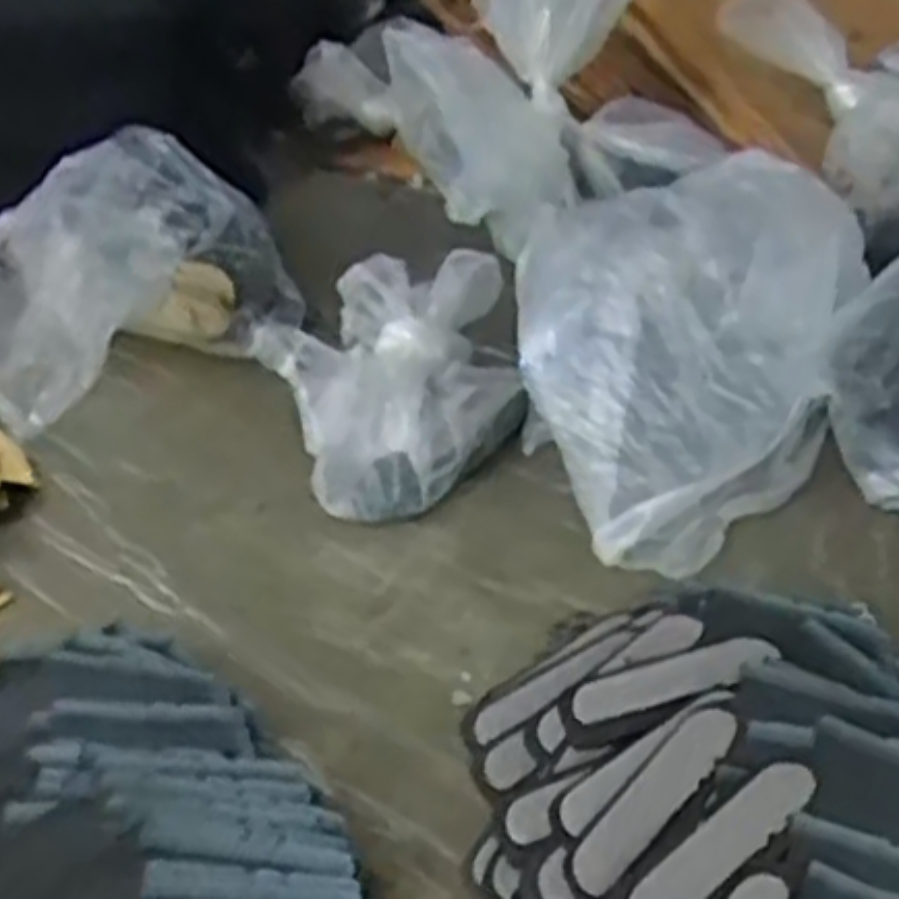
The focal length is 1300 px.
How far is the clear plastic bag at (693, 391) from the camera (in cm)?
68.1
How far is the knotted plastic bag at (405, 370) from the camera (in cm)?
73.6
